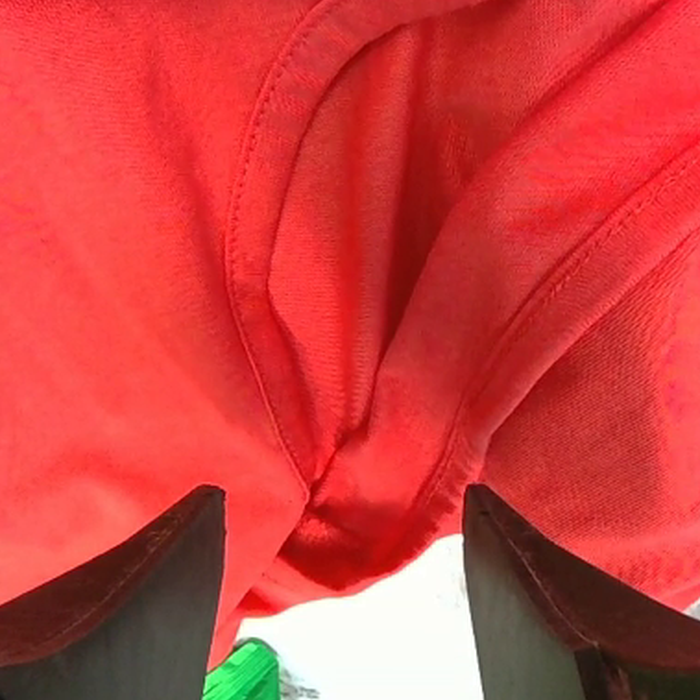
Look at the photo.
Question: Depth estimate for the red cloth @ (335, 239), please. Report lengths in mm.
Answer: The range from the camera to the red cloth @ (335, 239) is 139 mm.

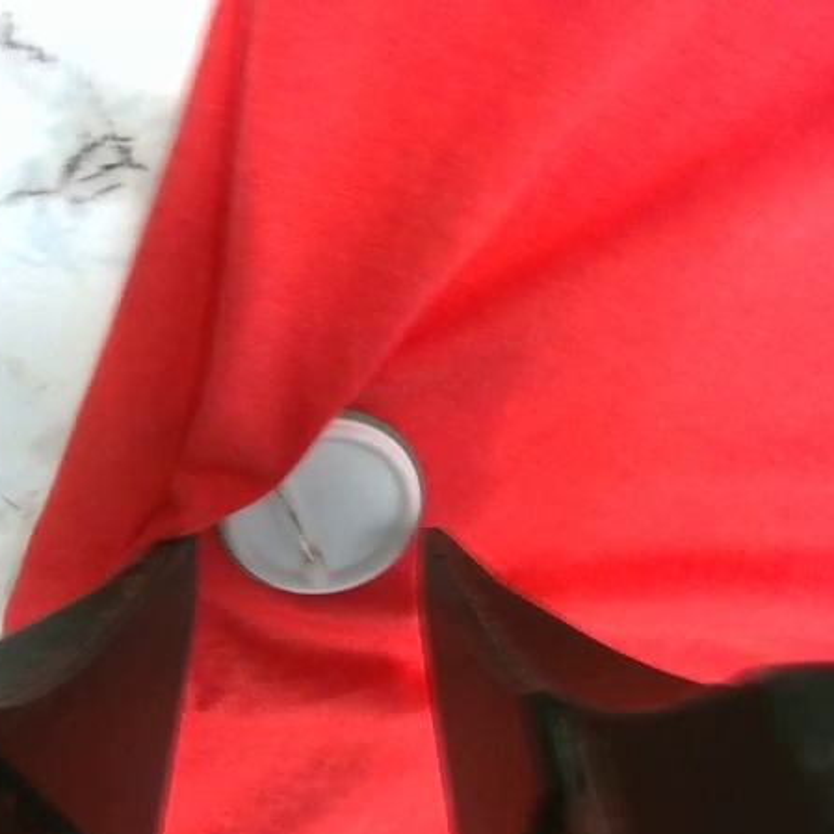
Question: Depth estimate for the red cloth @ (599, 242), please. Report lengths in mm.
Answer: The range from the camera to the red cloth @ (599, 242) is 132 mm.

